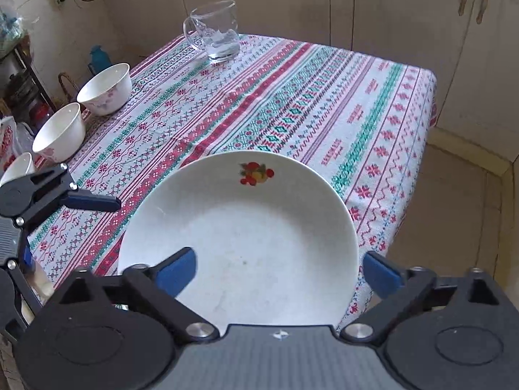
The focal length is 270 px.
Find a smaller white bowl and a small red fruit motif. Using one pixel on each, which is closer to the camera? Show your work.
Smaller white bowl: at (105, 94), depth ≈ 33.7 cm
Small red fruit motif: at (254, 174), depth ≈ 23.0 cm
Compare the depths: 23.0 < 33.7
Answer: small red fruit motif
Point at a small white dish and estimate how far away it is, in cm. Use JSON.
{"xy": [270, 232], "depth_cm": 22.3}
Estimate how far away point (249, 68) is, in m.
0.396
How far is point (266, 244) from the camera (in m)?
0.218
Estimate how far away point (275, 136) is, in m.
0.301
